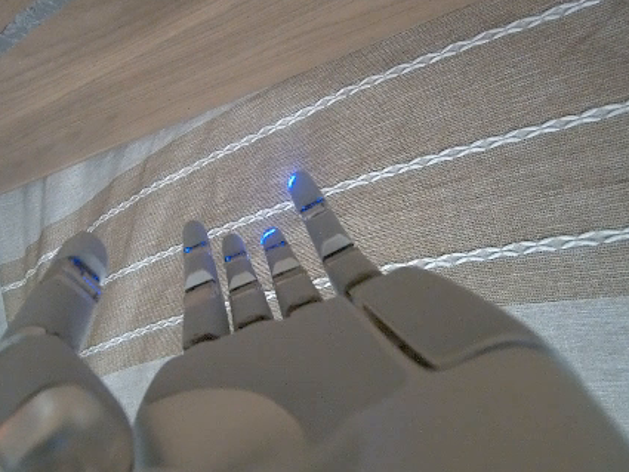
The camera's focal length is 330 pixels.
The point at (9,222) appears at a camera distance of 57.5 centimetres.
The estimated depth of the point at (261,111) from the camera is 47.3 centimetres.
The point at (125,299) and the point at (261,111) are 38.3 centimetres apart.
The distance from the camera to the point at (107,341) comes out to 55.3 centimetres.
